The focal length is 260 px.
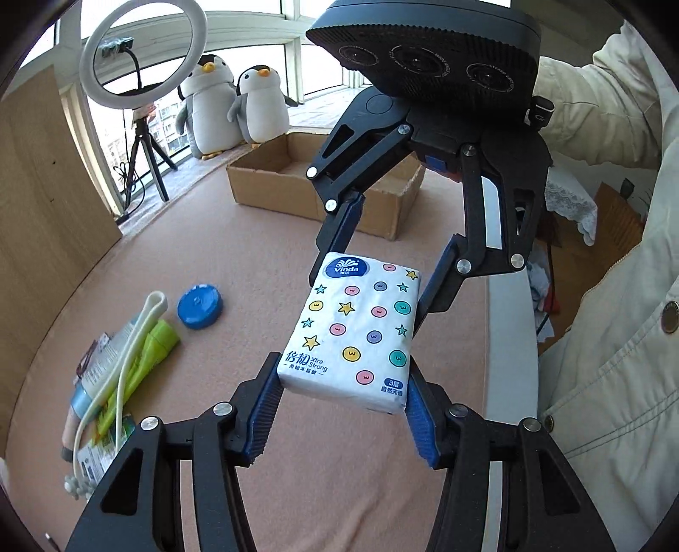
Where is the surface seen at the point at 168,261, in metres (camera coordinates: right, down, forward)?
(-0.211, -0.033, 0.270)

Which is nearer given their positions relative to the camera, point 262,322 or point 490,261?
point 490,261

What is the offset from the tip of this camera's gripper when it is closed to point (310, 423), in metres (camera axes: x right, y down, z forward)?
(-0.020, 0.059, 0.033)

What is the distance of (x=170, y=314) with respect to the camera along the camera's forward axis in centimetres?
22.1

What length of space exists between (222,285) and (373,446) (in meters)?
0.200

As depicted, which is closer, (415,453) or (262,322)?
(415,453)

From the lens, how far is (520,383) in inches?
6.87

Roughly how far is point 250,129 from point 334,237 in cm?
54.6

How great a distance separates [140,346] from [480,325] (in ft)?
1.020

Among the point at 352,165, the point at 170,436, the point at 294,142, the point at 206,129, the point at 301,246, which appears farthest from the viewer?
the point at 206,129

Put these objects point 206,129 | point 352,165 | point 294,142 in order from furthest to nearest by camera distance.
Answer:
1. point 206,129
2. point 294,142
3. point 352,165

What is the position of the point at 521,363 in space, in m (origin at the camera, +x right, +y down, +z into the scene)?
(0.163, 0.067, 0.186)

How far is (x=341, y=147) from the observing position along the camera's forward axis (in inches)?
4.74

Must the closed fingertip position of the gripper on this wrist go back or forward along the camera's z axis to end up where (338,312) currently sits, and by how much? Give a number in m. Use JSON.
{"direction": "back", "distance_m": 0.025}

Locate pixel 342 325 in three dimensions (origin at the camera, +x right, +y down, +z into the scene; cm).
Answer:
(0.1, 1.5, 10.2)

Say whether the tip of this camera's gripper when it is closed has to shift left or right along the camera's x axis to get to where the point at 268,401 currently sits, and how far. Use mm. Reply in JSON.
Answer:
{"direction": "left", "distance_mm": 24}

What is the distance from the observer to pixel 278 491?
13.1cm

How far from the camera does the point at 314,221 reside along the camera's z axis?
1.008ft

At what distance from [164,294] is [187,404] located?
0.424ft

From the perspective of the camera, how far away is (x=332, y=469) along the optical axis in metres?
0.143

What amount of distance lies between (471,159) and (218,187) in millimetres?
402

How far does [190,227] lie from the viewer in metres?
0.310

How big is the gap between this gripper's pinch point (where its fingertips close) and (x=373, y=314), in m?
0.038

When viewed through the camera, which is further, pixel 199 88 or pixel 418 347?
pixel 199 88

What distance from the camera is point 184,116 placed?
447mm

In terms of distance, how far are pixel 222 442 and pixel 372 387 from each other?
0.173ft

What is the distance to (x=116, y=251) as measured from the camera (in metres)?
0.290
